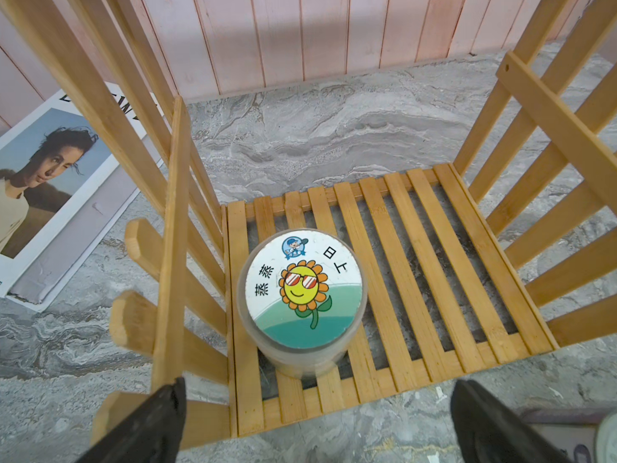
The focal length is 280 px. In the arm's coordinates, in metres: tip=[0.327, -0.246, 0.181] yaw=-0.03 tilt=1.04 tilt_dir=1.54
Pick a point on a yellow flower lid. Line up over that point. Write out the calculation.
Yellow flower lid: pixel (302, 296)
Spot straight below the gripper: (317, 410)
Error right in the image ≈ -0.010 m
Error up in the image ≈ 0.053 m
Image right, in the arm's axes = (cos(yaw), sin(yaw)) = (cos(-0.03), sin(-0.03)) = (1.000, -0.030)
Image up, in the arm's axes = (-sin(yaw), cos(yaw)) = (0.030, 1.000)
Move = error right * image right + error up * image up = -0.010 * (1.000, -0.030) + 0.053 * (0.030, 1.000) = (-0.008, 0.053) m
Goal = tip + move = (0.327, -0.246) + (-0.008, 0.053) = (0.319, -0.193) m
Distance to move = sqrt((-0.008)^2 + 0.053^2) = 0.054 m
Already lined up (within 0.02 m)? 0.054 >= 0.02, so no
